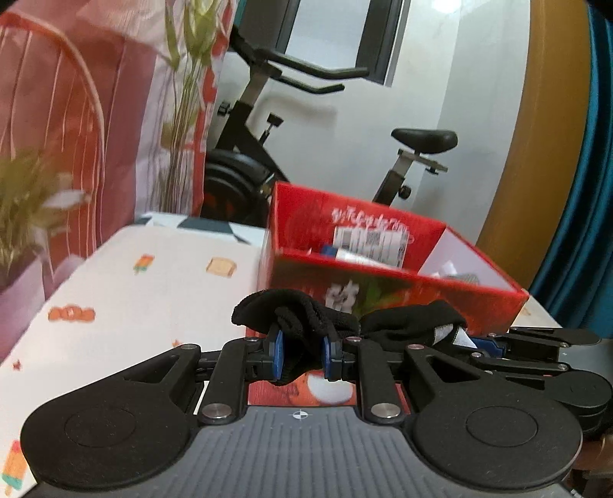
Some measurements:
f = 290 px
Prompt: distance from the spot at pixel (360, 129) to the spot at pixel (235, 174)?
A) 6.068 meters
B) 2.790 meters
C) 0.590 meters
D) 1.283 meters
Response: C

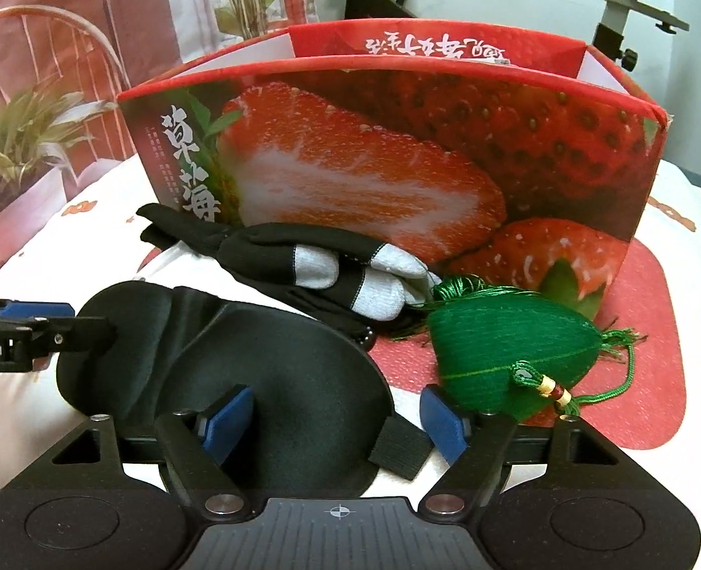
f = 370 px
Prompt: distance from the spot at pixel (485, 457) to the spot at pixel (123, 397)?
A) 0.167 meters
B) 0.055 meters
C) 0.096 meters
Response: A

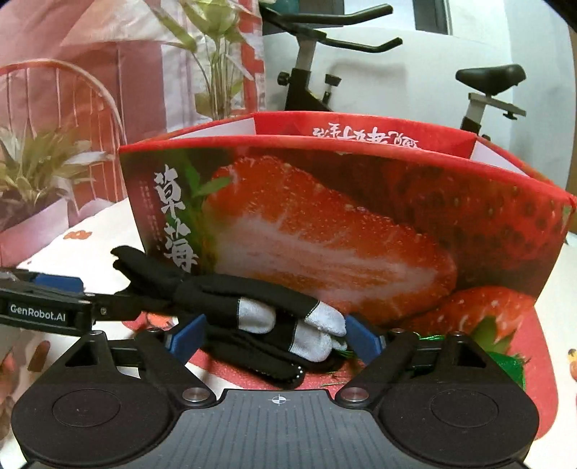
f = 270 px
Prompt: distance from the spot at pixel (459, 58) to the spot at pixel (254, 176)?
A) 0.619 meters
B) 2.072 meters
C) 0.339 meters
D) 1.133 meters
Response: D

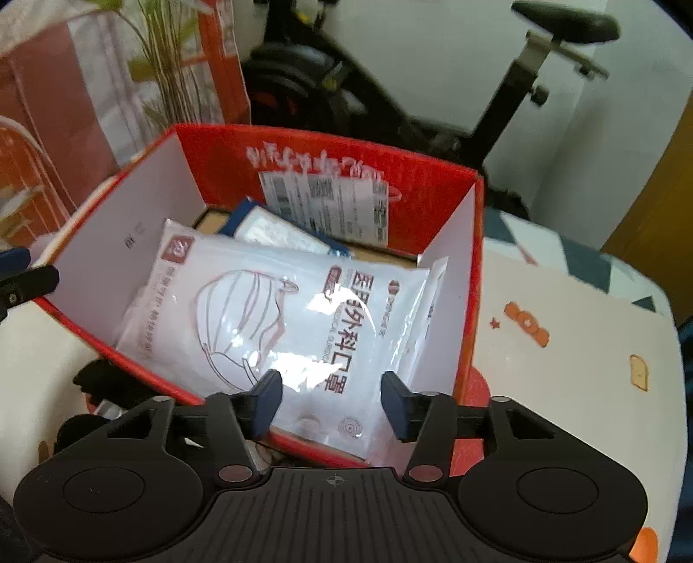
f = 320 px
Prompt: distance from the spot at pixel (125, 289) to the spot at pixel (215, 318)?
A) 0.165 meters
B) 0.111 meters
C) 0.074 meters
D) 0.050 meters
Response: B

